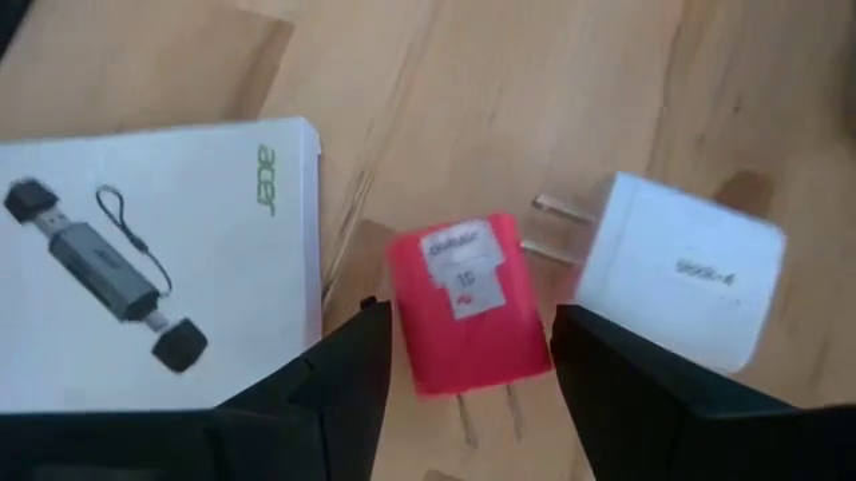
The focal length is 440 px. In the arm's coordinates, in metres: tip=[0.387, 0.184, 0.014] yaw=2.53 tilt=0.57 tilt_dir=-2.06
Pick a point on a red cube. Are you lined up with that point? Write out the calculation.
Red cube: at (467, 306)
Where the gripper would land: (477, 317)
Offset right in the image ≈ -0.003 m
Offset up in the image ≈ 0.002 m
Image right, in the arm's axes = (cos(yaw), sin(yaw)) = (cos(2.53), sin(2.53)) = (-0.819, 0.574)
Image up, in the arm's axes = (-sin(yaw), cos(yaw)) = (-0.574, -0.819)
Move = offset right × image right + offset up × image up = -0.003 × (-0.819, 0.574) + 0.002 × (-0.574, -0.819) = (0.001, -0.003) m
Target = tip + move = (0.387, 0.184) + (0.001, -0.003) = (0.388, 0.181) m
Distance to move = √(0.001² + (-0.003)²) = 0.003 m
Lined up (within 0.02 m)? 0.003 < 0.02, so yes
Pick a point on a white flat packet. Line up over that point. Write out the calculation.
White flat packet: at (147, 279)
Where the gripper would land: (477, 317)
Offset right in the image ≈ -0.090 m
Offset up in the image ≈ 0.009 m
Image right, in the arm's axes = (cos(yaw), sin(yaw)) = (cos(2.53), sin(2.53)) = (-0.819, 0.574)
Image up, in the arm's axes = (-sin(yaw), cos(yaw)) = (-0.574, -0.819)
Move = offset right × image right + offset up × image up = -0.090 × (-0.819, 0.574) + 0.009 × (-0.574, -0.819) = (0.069, -0.059) m
Target = tip + move = (0.387, 0.184) + (0.069, -0.059) = (0.456, 0.125) m
Distance to move = √(0.069² + (-0.059)²) = 0.091 m
Lined up to begin with (within 0.02 m)? 0.091 ≥ 0.02, so no
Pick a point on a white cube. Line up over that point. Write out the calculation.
White cube: at (682, 289)
Where the gripper would land: (477, 317)
Offset right in the image ≈ 0.049 m
Offset up in the image ≈ 0.006 m
Image right, in the arm's axes = (cos(yaw), sin(yaw)) = (cos(2.53), sin(2.53)) = (-0.819, 0.574)
Image up, in the arm's axes = (-sin(yaw), cos(yaw)) = (-0.574, -0.819)
Move = offset right × image right + offset up × image up = 0.049 × (-0.819, 0.574) + 0.006 × (-0.574, -0.819) = (-0.044, 0.023) m
Target = tip + move = (0.387, 0.184) + (-0.044, 0.023) = (0.343, 0.207) m
Distance to move = √((-0.044)² + 0.023²) = 0.050 m
Lined up to begin with (within 0.02 m)? 0.050 ≥ 0.02, so no
